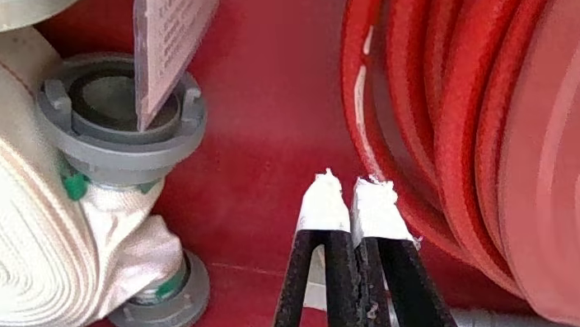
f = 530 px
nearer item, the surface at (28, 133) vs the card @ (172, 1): The card @ (172, 1)
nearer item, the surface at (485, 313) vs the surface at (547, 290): The surface at (547, 290)
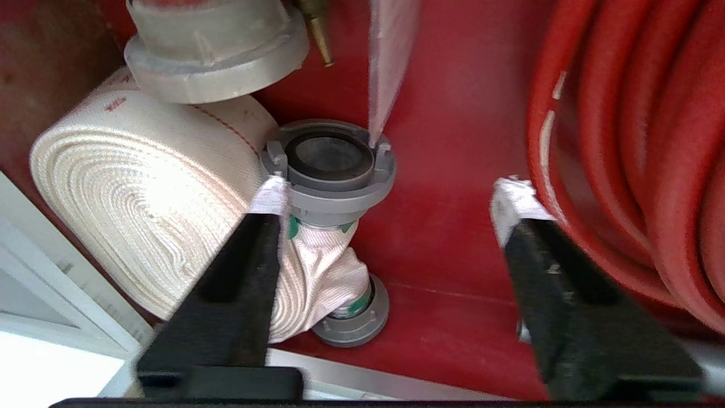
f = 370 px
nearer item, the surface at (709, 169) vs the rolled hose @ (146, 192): The surface at (709, 169)
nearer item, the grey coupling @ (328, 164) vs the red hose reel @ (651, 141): The red hose reel
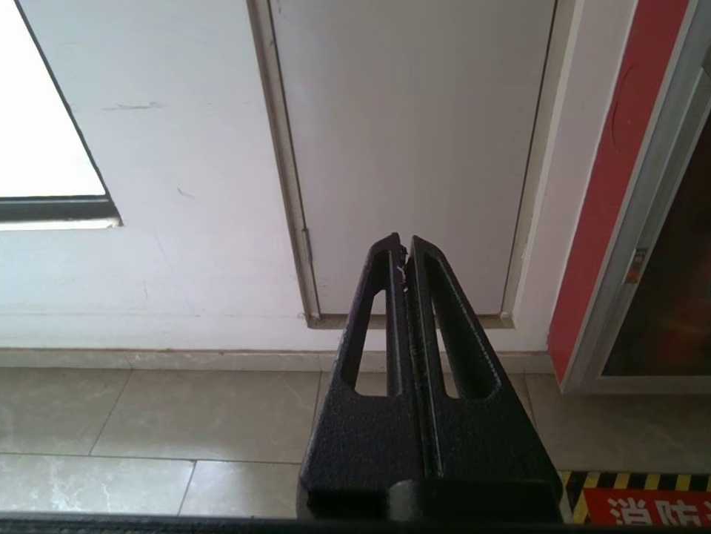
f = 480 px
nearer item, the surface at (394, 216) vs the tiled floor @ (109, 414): The surface at (394, 216)
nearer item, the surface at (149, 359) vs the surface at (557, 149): The surface at (557, 149)
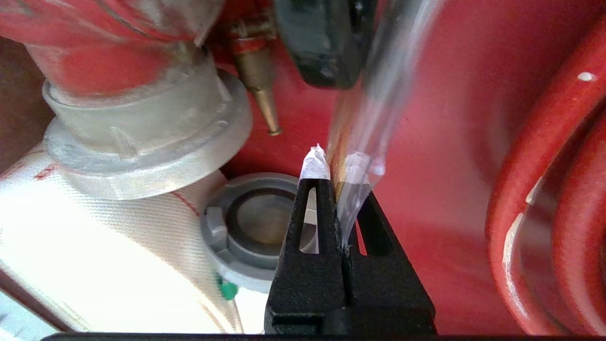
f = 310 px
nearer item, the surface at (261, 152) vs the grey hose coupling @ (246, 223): The grey hose coupling @ (246, 223)
